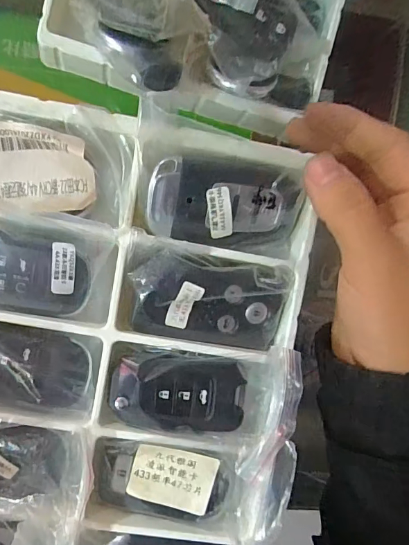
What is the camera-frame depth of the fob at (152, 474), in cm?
19.8
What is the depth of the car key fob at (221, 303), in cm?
19.1
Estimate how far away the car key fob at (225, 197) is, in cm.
19.0
